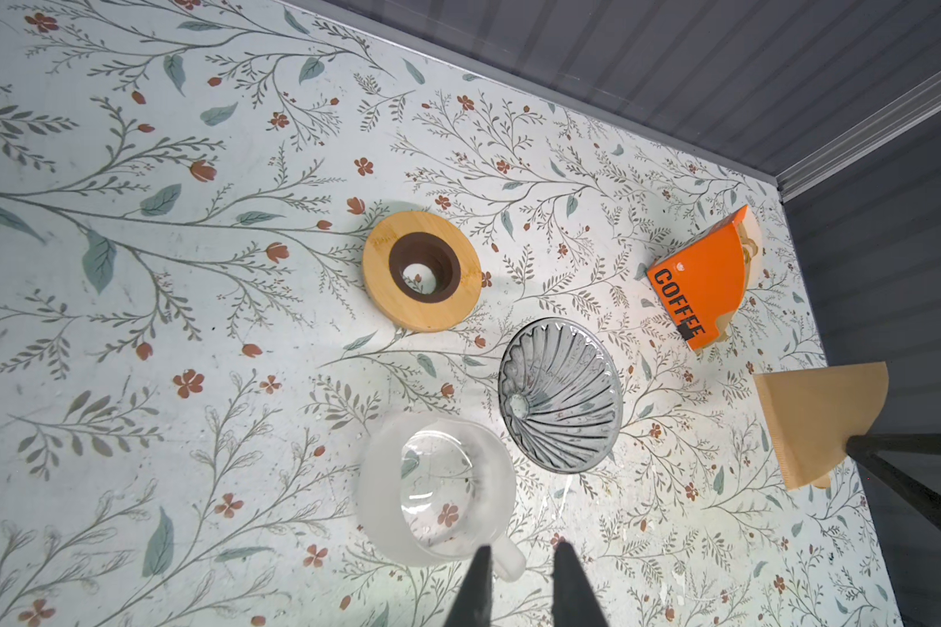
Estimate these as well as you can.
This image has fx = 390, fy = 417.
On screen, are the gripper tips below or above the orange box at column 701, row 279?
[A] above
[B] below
[B]
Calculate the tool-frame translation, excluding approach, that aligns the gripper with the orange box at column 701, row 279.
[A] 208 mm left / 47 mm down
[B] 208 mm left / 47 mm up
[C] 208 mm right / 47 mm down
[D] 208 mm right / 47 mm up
[C]
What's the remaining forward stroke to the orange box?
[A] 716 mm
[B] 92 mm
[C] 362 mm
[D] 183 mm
[C]
